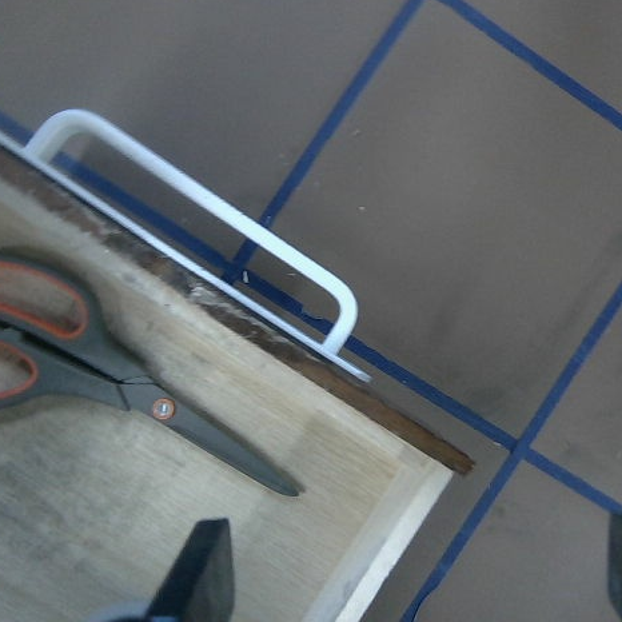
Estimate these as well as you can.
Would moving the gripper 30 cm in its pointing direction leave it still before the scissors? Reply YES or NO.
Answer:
NO
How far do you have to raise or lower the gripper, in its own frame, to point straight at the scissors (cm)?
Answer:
up: 2.1
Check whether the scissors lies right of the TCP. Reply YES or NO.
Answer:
NO
